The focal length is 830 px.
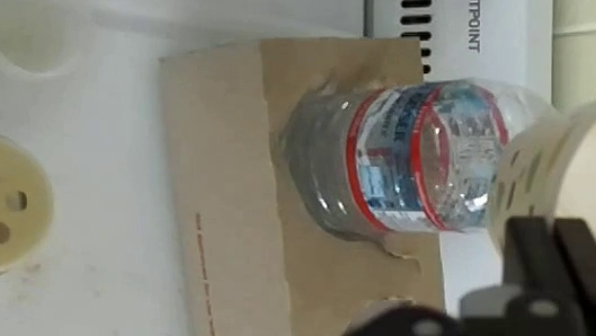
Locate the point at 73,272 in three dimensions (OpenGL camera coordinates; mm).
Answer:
(-97, -46, -375)

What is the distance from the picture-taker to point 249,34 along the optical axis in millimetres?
442

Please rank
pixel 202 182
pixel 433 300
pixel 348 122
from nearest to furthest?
1. pixel 348 122
2. pixel 202 182
3. pixel 433 300

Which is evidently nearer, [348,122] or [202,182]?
[348,122]

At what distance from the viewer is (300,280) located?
356 millimetres

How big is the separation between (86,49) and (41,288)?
0.349ft

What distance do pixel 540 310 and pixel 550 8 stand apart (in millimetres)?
420

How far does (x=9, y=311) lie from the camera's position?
1.173 feet

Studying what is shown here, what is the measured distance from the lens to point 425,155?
12.48 inches

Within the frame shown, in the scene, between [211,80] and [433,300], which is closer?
[211,80]

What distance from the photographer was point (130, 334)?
39.3 cm

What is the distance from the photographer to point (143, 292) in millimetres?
397

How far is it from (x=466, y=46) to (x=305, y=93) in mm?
185

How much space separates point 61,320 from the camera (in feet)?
1.221

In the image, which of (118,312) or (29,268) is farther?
(118,312)

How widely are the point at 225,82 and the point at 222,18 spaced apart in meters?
0.079

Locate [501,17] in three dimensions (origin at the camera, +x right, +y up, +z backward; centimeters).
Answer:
(12.5, 9.3, -49.9)

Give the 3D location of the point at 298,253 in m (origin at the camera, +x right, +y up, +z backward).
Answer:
(0.001, -0.036, -0.356)

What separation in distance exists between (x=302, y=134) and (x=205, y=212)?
62mm

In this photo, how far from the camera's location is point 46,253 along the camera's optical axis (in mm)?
368

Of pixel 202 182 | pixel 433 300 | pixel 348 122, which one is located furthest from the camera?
pixel 433 300

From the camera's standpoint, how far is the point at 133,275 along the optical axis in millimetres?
395
